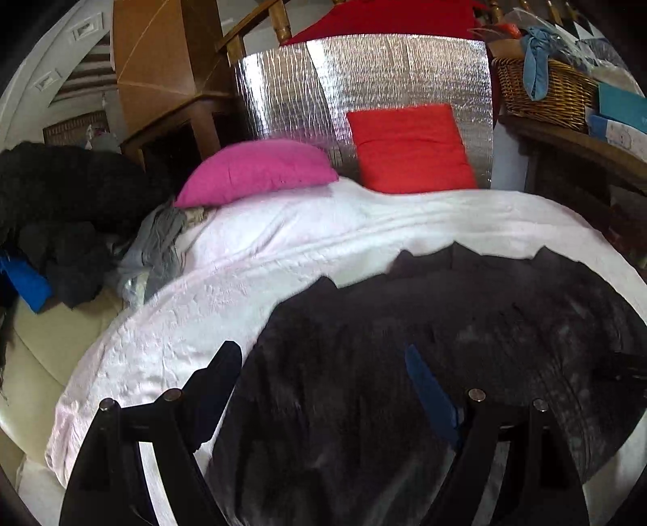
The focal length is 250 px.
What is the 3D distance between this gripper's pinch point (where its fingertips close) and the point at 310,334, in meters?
0.09

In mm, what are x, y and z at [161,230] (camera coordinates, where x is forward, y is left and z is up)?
(507, 391, 117)

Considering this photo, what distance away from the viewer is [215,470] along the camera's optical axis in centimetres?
13.3

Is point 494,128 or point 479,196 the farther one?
point 494,128

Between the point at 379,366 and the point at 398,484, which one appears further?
the point at 379,366

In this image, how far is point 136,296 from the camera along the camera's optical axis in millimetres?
444

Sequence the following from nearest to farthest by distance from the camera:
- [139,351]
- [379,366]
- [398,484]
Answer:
1. [398,484]
2. [379,366]
3. [139,351]

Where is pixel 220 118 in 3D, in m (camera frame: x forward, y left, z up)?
(0.724, 0.375, 0.589)

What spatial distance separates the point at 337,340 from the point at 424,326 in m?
0.08

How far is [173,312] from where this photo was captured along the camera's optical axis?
405mm

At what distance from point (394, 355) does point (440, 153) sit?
2.420 feet

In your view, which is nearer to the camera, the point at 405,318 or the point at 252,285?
the point at 405,318

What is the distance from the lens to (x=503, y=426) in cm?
5.0

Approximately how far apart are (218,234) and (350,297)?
0.42 meters

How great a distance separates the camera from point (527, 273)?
236mm

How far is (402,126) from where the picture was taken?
701 mm

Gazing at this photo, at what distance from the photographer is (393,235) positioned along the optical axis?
43.8 cm

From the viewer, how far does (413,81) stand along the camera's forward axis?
2.165 feet

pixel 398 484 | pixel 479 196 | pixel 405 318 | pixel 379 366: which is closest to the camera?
pixel 398 484

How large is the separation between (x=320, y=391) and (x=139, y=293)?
49.2 centimetres

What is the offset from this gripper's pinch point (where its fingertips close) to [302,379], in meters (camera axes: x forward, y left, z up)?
(0.054, 0.015, -0.045)

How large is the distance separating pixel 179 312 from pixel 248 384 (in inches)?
11.79

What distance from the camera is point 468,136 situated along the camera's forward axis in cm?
73.6

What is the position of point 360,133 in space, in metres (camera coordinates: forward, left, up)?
(0.753, -0.136, 0.501)

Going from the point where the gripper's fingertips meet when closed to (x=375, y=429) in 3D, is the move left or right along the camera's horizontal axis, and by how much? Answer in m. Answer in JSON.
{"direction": "right", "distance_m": 0.036}

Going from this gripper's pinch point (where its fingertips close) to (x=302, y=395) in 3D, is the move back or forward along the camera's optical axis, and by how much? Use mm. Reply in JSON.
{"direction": "forward", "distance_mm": 43}

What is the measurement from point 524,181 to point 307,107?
1.01 m
